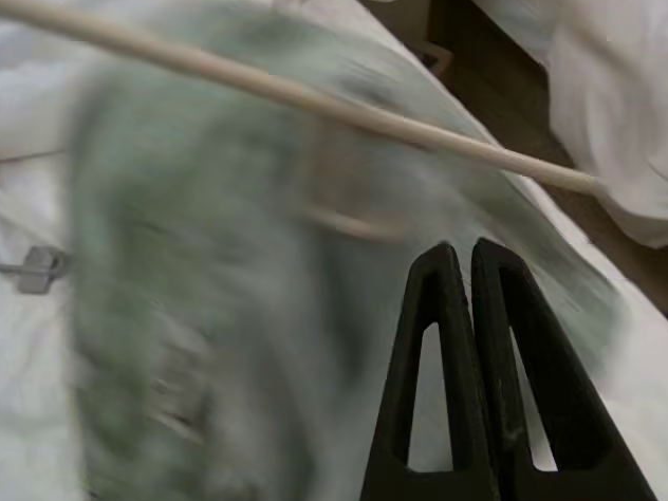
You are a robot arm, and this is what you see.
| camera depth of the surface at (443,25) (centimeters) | 179.2 |
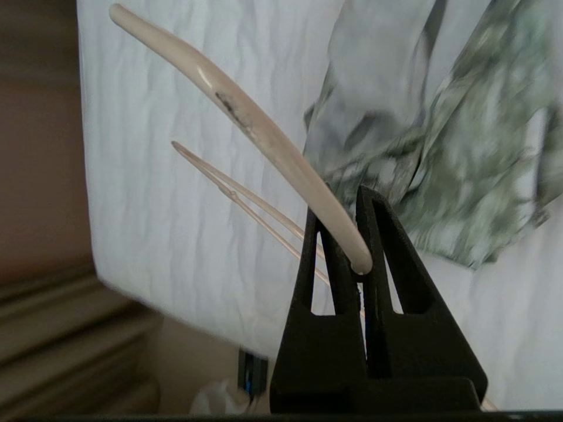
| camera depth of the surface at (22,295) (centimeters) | 146.3 |
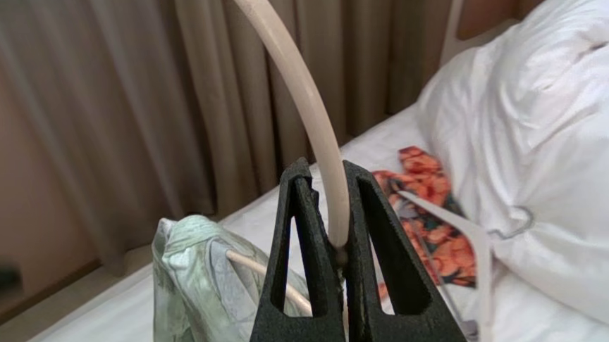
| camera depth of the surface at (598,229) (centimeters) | 82.5 |
